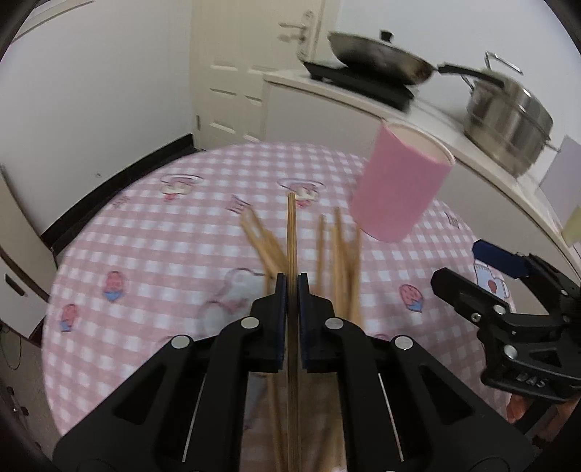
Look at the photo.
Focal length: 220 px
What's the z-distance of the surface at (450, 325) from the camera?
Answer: 0.165 m.
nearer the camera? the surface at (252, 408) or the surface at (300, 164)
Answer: The surface at (252, 408).
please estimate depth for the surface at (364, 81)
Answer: 0.404 m.
